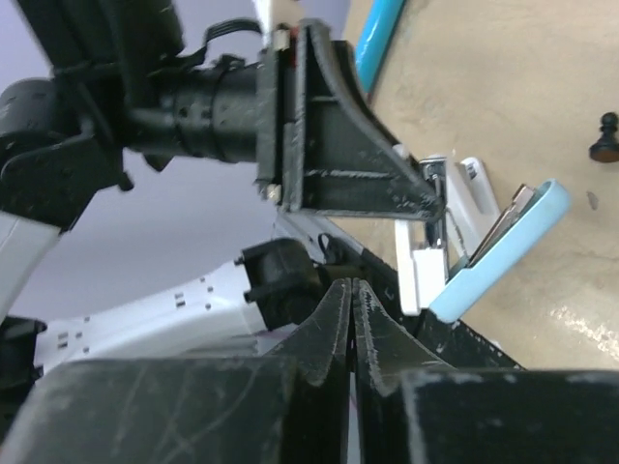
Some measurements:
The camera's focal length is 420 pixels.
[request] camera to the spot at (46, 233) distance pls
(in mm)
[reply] 284 millimetres
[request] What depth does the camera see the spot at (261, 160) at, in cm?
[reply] 23.2 centimetres
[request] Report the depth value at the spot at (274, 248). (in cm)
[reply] 43.2 centimetres
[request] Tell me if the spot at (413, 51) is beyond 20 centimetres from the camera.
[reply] Yes
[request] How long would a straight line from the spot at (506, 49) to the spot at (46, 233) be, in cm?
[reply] 38.1 centimetres
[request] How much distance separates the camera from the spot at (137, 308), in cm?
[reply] 41.0 centimetres
